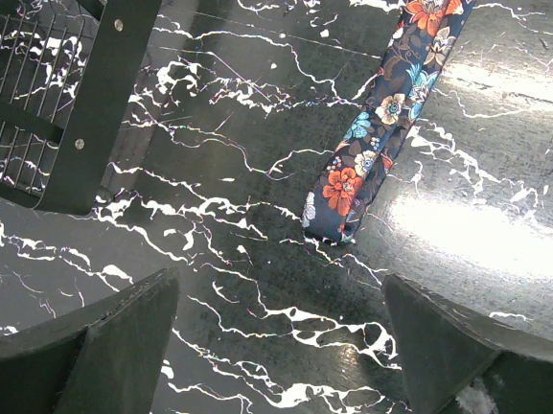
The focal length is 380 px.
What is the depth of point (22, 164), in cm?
36.2
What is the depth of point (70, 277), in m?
0.344
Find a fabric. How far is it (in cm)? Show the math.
Location: (430, 24)
Endpoints: (364, 103), (411, 127)
Apparent size = √((411 - 364)² + (127 - 103)²) = 53 px
Real size ≈ 4.0 cm
Depth = focal length · real size / apparent size = 380 · 4.0 / 53 = 28.7 cm
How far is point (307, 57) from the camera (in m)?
0.305
